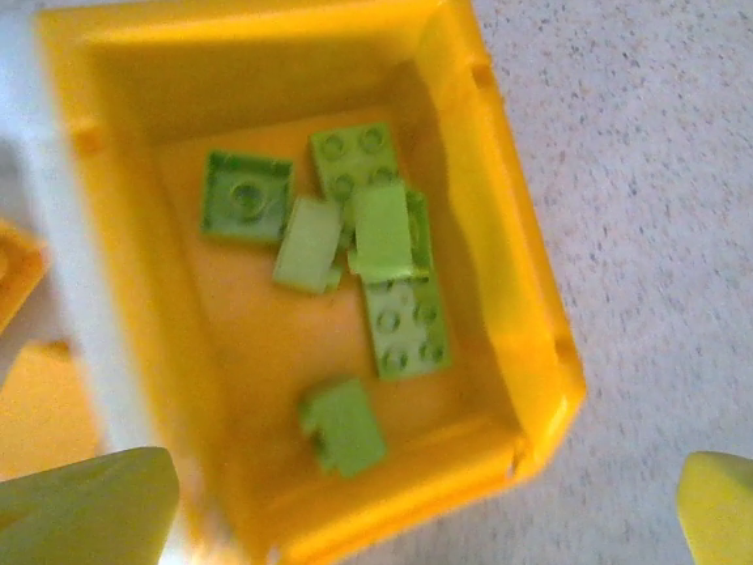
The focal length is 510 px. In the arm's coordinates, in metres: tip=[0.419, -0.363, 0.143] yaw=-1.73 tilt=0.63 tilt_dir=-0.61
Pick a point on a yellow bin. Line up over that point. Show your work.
Yellow bin: pixel (523, 277)
Going straight down, the gripper lands at: (345, 407)
Error right in the image ≈ 0.049 m
Error up in the image ≈ 0.043 m
Image right, in the arm's axes = (cos(yaw), sin(yaw)) = (cos(-1.73), sin(-1.73)) = (-0.159, -0.987)
Image up, in the arm's axes = (-sin(yaw), cos(yaw)) = (0.987, -0.159)
Move = error right × image right + error up × image up = 0.049 × (-0.159, -0.987) + 0.043 × (0.987, -0.159) = (0.035, -0.055) m
Target = tip + move = (0.419, -0.363) + (0.035, -0.055) = (0.454, -0.418) m
Distance to move = √(0.035² + (-0.055)²) = 0.065 m
Lined up already (within 0.02 m)? 0.065 ≥ 0.02, so no
